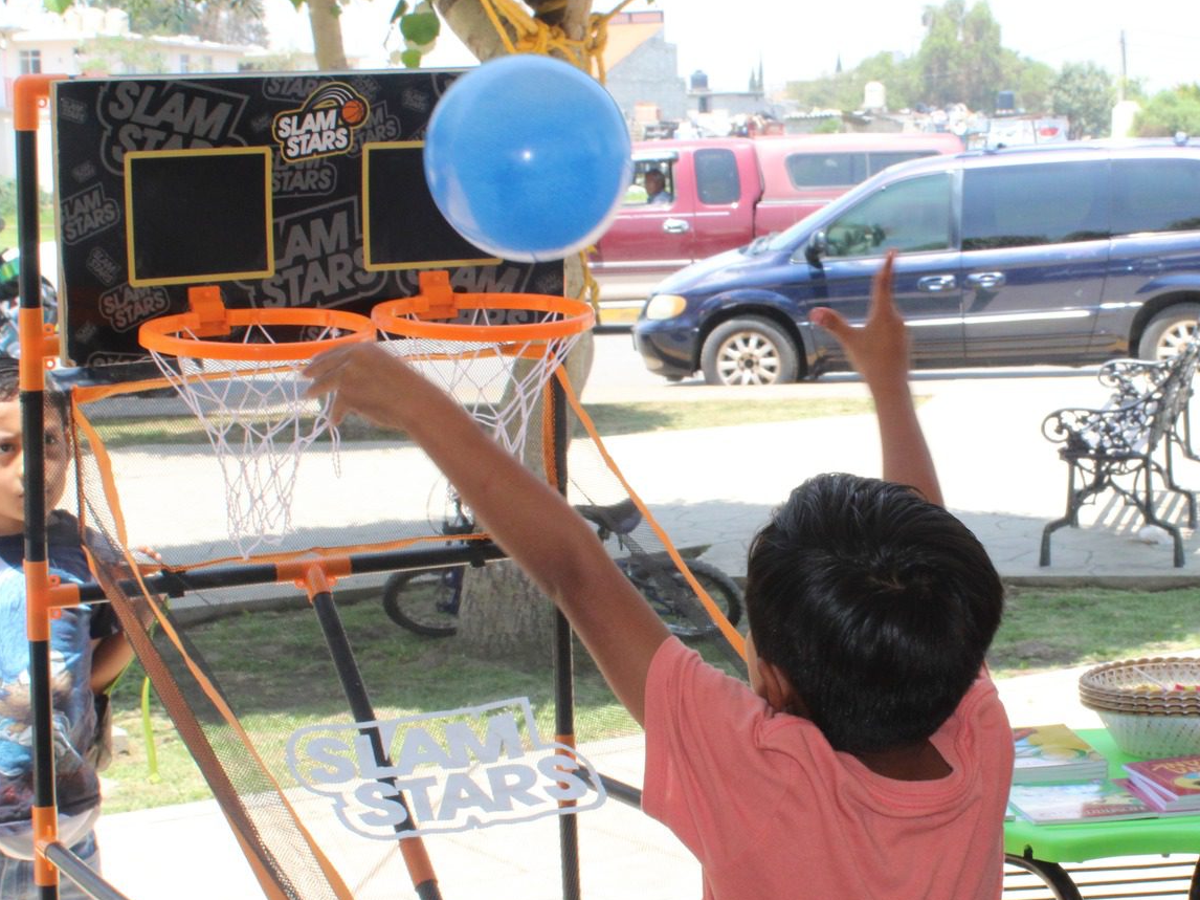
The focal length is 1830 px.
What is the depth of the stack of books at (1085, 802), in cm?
277.3
